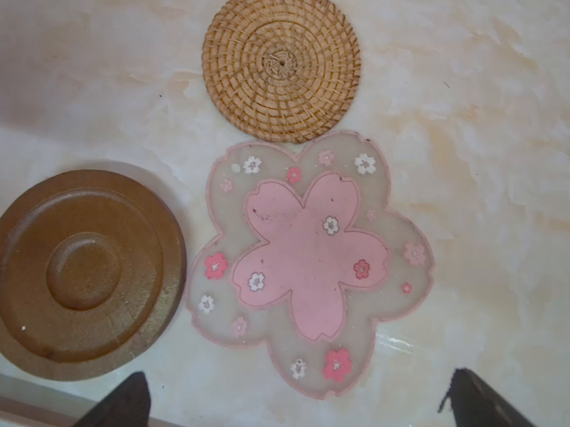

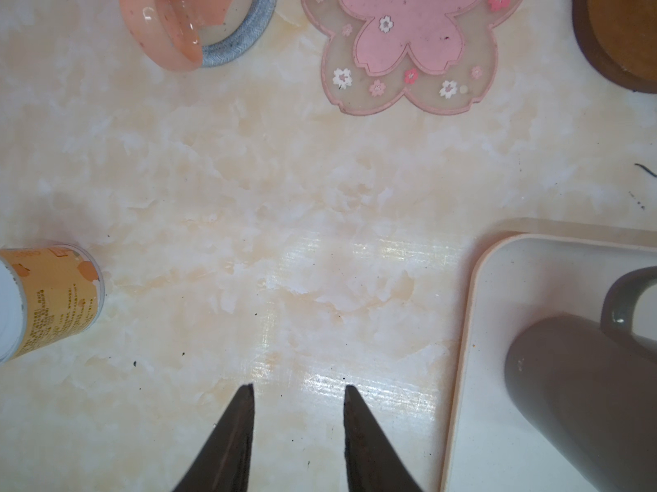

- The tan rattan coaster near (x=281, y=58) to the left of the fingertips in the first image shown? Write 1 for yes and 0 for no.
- 1
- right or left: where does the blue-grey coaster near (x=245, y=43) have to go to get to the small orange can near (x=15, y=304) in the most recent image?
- left
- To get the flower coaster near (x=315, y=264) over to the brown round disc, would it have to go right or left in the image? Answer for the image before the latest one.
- left
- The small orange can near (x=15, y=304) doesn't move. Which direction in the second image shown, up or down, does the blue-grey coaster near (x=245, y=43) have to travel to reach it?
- down
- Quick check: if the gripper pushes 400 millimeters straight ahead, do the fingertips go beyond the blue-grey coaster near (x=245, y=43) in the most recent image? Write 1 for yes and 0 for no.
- 1
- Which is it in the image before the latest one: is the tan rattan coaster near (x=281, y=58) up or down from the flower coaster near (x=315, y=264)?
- up
